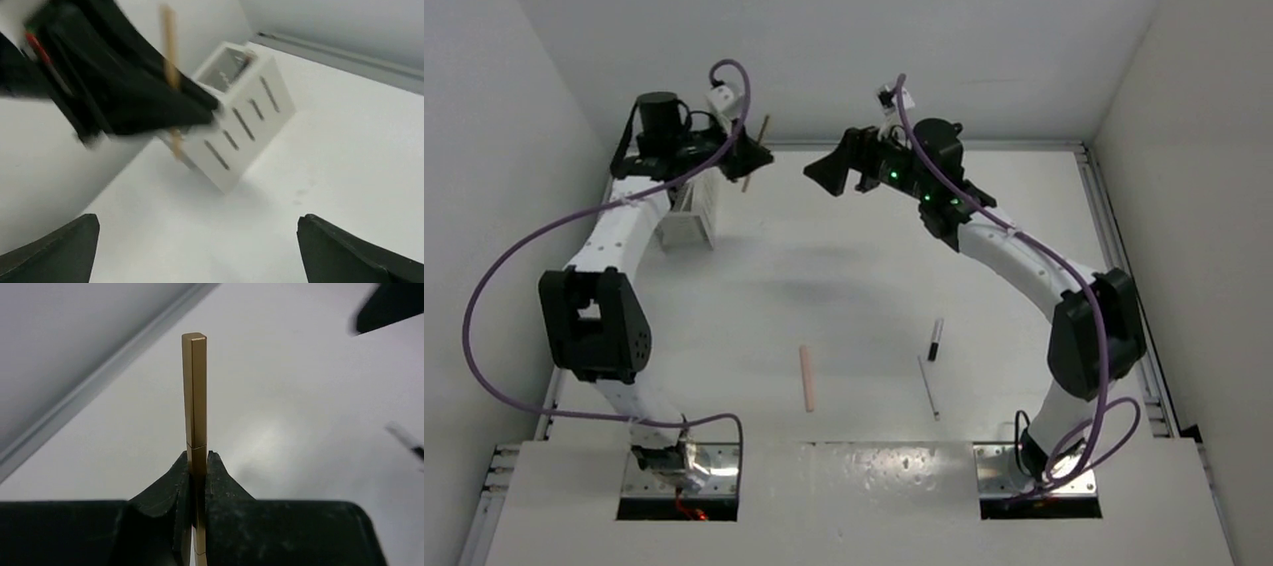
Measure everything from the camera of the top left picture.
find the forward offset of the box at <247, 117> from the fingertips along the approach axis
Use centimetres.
About 31.0cm.
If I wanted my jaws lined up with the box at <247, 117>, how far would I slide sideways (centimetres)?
Roughly 7.1cm right.
